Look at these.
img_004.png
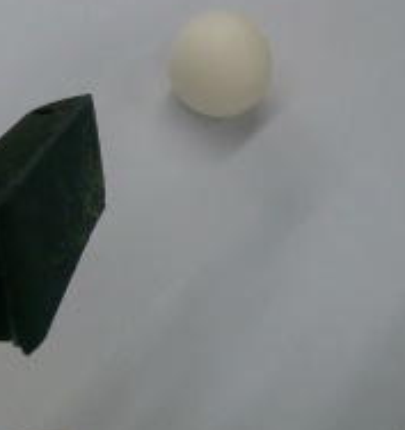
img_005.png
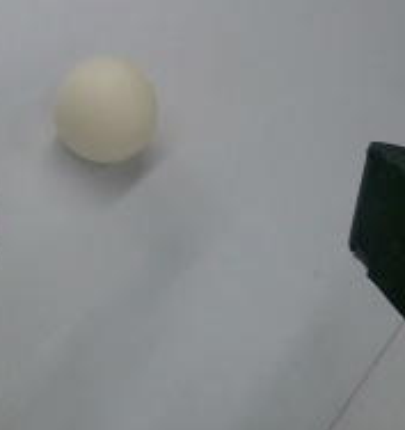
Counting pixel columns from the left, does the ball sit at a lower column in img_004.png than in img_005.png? no
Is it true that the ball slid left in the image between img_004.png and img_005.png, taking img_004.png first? yes
